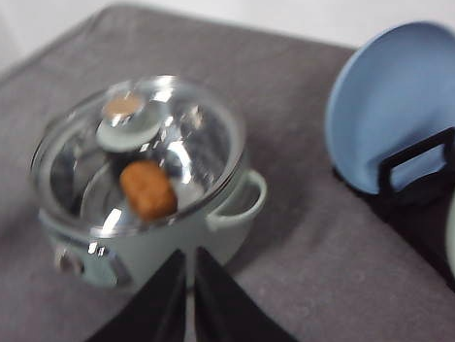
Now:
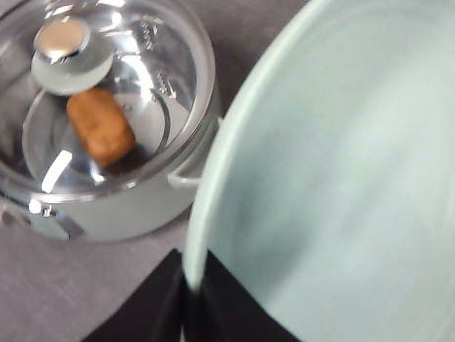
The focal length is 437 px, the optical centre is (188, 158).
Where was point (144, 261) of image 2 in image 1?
hidden
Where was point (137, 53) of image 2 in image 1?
[180, 139]
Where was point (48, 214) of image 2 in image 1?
[102, 253]
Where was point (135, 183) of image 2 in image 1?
[175, 217]
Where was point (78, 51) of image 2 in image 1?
[134, 114]
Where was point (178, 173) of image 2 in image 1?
[216, 214]
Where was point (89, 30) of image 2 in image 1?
[144, 103]
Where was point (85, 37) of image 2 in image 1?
[140, 106]
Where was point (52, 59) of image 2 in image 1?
[114, 122]
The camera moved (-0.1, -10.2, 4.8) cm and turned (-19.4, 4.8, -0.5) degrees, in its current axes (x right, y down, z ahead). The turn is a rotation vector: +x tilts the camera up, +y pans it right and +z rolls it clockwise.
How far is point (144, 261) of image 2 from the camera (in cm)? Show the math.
In image 1: hidden, so can't triangulate
Depth ≈ 45.7 cm
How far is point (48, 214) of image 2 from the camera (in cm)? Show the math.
In image 1: (102, 253)
Lens distortion: small
Without the rotation = (102, 253) rotated by (19.4, -4.8, 0.5) degrees = (64, 103)
Parallax in y = 103 - 214 = -111 px
Pixels from centre = 103 - 158 = -55 px
Depth = (focal length × move down - pixels from centre × move ahead) / parallax = (437 × (-10.2) - (-55) × 4.8) / (-111) = (-4457.4 - (-264)) / (-111) = -4193.4 / (-111) = 37.8 cm
